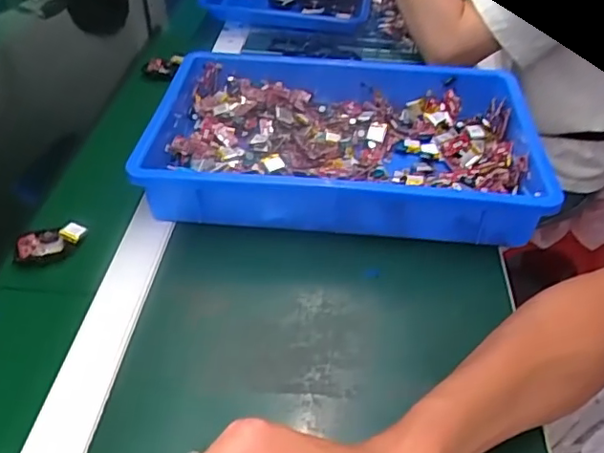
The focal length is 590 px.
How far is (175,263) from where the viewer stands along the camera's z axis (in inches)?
19.97

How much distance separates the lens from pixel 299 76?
26.44 inches

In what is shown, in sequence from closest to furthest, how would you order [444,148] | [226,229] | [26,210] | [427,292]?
[427,292]
[226,229]
[444,148]
[26,210]

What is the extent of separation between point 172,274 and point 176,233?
0.054m

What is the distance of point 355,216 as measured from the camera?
1.724ft

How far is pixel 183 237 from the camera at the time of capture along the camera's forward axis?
54.0 centimetres

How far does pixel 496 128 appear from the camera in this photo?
633 millimetres

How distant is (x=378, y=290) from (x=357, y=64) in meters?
0.294

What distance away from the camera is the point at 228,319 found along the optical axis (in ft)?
1.534

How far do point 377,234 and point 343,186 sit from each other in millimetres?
71

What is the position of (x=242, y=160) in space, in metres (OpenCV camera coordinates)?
(-0.059, -0.066, 0.587)

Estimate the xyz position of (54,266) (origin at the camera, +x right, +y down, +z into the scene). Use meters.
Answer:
(-0.212, 0.034, 0.511)

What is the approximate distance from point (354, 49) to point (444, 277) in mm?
456

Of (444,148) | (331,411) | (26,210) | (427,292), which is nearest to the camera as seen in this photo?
(331,411)

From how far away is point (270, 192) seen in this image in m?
0.507

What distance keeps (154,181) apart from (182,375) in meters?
0.172

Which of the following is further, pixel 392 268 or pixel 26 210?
pixel 26 210

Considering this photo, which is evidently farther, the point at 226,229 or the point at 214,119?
the point at 214,119

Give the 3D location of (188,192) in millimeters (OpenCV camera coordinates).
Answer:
(-97, -29, 507)

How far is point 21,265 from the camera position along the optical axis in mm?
509

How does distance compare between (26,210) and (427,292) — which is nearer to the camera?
(427,292)

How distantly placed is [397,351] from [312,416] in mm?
87

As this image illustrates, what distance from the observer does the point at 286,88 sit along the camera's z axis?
2.190ft
